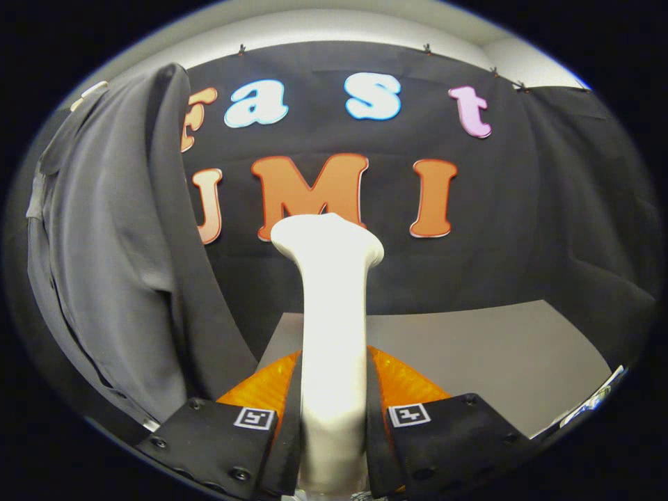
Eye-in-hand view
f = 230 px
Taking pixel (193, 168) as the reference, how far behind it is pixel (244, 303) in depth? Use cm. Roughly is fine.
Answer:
roughly 22 centimetres
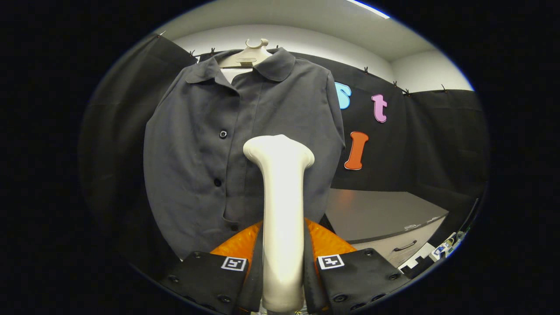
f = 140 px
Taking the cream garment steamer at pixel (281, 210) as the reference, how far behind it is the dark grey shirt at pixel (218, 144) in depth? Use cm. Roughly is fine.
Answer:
roughly 12 centimetres
